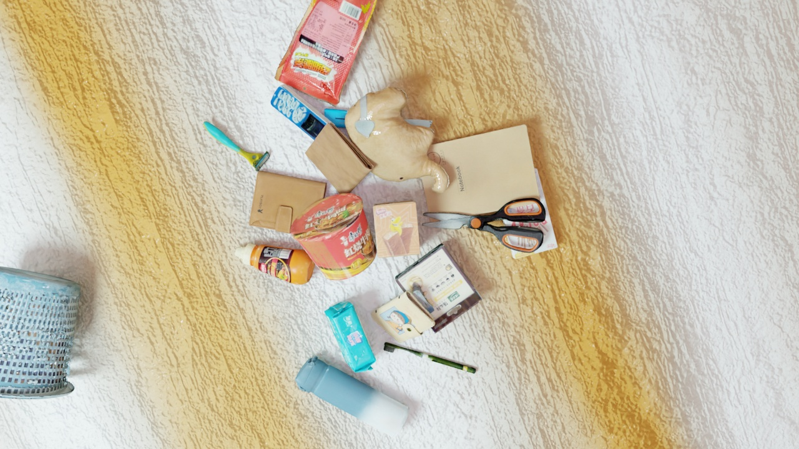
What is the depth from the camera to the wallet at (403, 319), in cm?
106.5
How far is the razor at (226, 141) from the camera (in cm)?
106.5
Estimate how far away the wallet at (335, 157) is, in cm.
104.6
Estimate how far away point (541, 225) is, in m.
1.07
